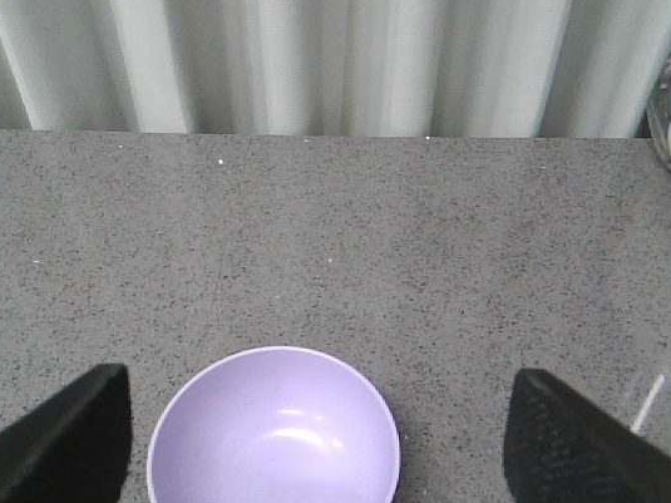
L/R of the bowl w.r.t. gripper	Left.
the bowl forward distance from tips along the tool axis	207 mm.
Cam-frame fingertip up/down to face the bowl	Down.
